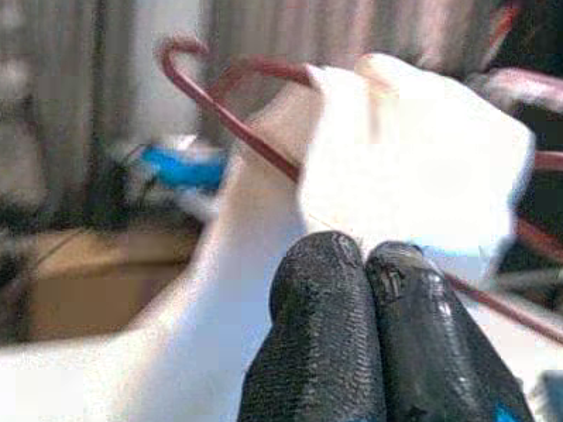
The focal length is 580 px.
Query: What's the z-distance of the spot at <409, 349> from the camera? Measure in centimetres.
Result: 6.4 centimetres
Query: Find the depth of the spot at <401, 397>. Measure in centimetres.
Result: 6.0 centimetres
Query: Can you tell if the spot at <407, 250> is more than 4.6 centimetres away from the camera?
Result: Yes
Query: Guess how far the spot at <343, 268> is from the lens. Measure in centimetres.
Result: 7.9 centimetres
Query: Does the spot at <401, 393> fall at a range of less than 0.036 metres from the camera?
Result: No
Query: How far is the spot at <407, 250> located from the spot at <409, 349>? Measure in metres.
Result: 0.027 metres
